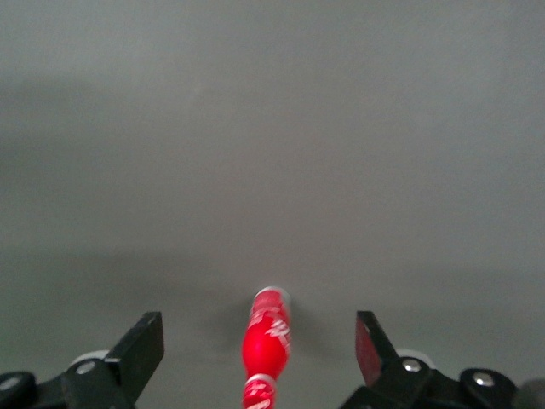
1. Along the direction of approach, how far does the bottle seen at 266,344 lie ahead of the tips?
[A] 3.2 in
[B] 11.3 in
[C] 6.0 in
[C] 6.0 in
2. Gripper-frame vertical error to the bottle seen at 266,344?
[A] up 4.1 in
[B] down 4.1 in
[B] down 4.1 in
